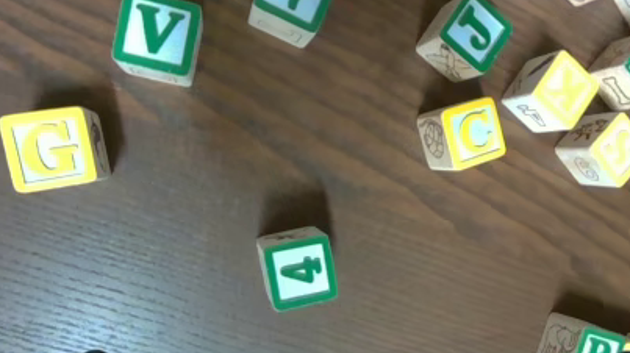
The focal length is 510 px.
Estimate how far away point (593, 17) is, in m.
0.30
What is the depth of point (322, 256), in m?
0.23
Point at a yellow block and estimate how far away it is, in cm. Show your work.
Location: (52, 138)
Endpoints: (48, 110), (61, 187)
Size in the image = √((61 − 48)² + (187 − 110)²) = 78 px
Physical size ≈ 3.0 cm
Distance = focal length × physical size / size in the image = 510 × 3.0 / 78 = 19.6 cm
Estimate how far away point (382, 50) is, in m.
0.26
